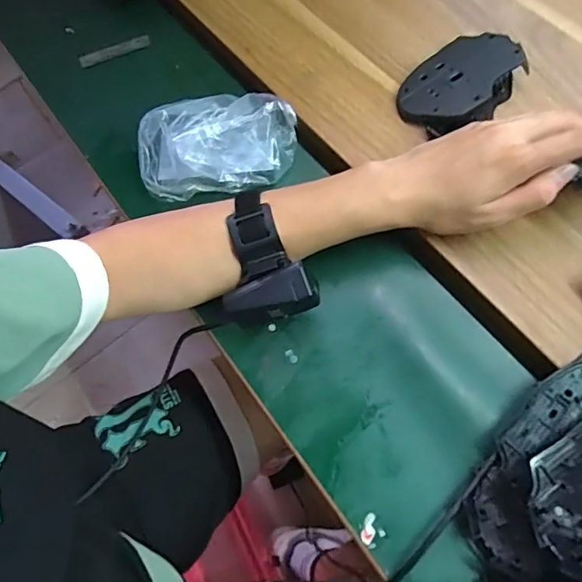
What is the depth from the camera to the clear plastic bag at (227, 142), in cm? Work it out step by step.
Opposite edges: (137, 158), (296, 133)
Real size across the line of sight ≈ 14.4 cm
Size in the image = sqrt((296 - 137)^2 + (158 - 133)^2) = 161 px
Focal length ≈ 510 px
Depth = focal length * real size / size in the image = 510 * 14.4 / 161 = 45.6 cm
